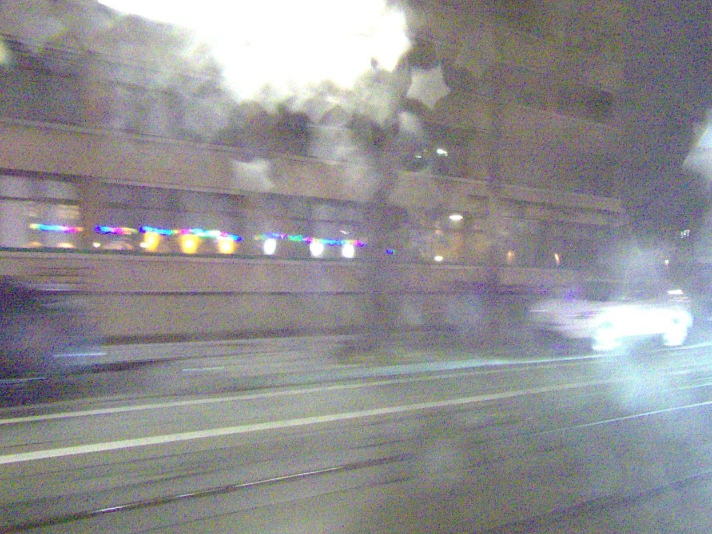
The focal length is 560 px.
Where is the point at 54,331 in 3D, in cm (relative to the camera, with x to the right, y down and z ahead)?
(-379, 77, 712)

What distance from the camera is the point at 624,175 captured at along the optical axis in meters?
16.5

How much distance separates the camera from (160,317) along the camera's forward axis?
485 inches

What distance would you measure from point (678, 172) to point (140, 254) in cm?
1768

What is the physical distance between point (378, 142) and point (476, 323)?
8.24m

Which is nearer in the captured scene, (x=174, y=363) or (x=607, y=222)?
(x=174, y=363)

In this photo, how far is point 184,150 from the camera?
2146cm

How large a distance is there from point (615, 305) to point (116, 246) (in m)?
16.7

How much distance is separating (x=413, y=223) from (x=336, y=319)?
13.8 meters

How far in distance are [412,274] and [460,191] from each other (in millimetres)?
5014

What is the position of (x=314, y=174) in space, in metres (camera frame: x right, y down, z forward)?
(-1.78, -3.85, 24.25)

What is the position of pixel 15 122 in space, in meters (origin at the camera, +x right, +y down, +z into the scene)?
(-11.20, -4.56, 18.72)

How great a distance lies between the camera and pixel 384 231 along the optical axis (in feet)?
33.4

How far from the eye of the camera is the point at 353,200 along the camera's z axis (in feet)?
83.3

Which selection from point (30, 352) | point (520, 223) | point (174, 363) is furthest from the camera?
point (520, 223)

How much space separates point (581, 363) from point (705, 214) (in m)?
40.1

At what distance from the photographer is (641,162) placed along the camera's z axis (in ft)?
50.6

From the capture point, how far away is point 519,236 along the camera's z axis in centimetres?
3112

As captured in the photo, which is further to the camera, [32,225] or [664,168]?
[32,225]

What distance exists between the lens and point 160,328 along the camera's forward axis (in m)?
12.4

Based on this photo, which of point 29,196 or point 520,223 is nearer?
point 29,196

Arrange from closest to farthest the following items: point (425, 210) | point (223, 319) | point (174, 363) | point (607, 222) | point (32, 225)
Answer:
point (174, 363)
point (223, 319)
point (32, 225)
point (425, 210)
point (607, 222)

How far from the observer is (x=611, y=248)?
34.5 meters
